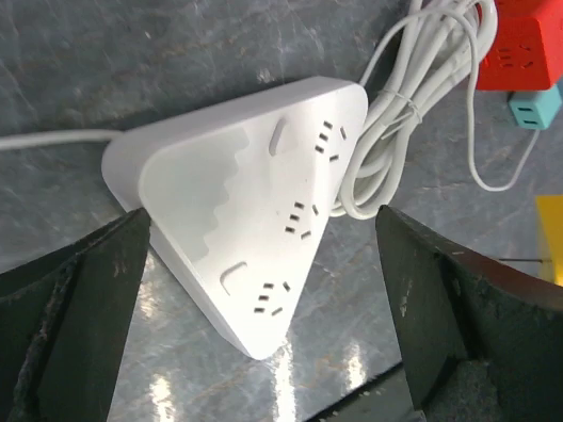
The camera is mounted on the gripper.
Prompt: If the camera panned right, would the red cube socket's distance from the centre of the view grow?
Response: no

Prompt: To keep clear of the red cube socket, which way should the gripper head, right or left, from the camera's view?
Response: left

